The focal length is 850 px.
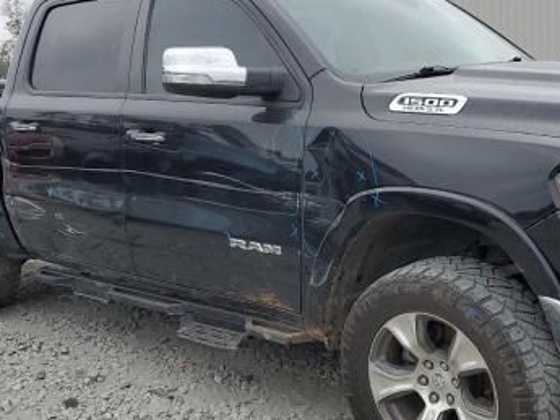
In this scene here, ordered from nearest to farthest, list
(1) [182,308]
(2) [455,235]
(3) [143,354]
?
(2) [455,235] → (1) [182,308] → (3) [143,354]

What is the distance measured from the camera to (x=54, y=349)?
476cm

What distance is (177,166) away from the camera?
12.1 ft

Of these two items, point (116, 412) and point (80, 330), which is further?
point (80, 330)

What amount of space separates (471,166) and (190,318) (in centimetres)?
164

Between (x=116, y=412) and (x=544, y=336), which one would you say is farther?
(x=116, y=412)

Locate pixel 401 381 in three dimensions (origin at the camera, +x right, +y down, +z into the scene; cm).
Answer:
(43, 61, 298)

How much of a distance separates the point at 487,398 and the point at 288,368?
153cm

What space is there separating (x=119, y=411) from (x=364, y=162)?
1.73 metres

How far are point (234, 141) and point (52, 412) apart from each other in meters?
1.54

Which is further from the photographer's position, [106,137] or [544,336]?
[106,137]

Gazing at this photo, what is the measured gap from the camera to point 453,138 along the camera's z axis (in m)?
2.78

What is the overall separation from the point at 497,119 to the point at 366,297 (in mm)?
789

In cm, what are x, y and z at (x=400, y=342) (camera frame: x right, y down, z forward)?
(43, 47, 298)

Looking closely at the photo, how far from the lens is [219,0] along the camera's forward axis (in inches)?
148

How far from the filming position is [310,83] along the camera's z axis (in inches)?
128

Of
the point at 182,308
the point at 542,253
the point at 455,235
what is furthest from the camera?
the point at 182,308

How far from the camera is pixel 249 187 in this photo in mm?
3389

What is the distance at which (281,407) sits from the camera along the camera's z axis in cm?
380

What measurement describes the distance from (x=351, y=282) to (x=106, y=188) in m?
1.40

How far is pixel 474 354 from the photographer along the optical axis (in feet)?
9.11

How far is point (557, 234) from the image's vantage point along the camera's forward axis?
2522 mm

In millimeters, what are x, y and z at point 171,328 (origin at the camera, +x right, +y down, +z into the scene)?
(-624, 686, 4961)
